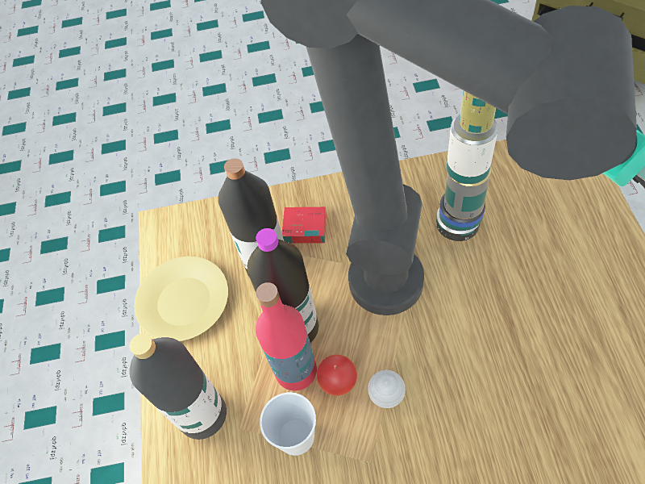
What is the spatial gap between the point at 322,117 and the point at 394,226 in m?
1.462

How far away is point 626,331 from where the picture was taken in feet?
3.563

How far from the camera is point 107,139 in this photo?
2.395 metres

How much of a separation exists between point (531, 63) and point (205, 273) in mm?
822

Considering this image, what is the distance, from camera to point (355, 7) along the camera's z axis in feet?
1.964

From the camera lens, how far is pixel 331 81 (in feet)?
2.343

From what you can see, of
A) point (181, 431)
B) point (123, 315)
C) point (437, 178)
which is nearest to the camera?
point (181, 431)

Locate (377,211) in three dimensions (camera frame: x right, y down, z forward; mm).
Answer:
(82, -45, 918)

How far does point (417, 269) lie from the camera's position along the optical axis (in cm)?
115.3

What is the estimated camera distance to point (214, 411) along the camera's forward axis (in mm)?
1012

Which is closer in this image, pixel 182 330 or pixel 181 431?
pixel 181 431

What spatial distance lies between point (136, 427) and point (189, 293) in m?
0.760

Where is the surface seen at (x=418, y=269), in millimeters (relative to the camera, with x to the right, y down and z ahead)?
(178, 52, 1152)

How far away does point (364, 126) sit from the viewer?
2.532ft

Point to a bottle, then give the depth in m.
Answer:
(285, 340), 0.922 m

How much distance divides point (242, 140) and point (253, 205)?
136.7 centimetres

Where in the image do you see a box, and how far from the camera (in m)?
(304, 224), 1.241 m

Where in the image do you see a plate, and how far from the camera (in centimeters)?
[181, 298], 120.6 centimeters

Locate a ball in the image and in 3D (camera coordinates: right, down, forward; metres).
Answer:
[386, 389], at (0.105, 0.240, 1.010)

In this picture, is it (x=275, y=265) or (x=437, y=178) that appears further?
(x=437, y=178)

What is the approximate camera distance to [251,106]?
94.98 inches
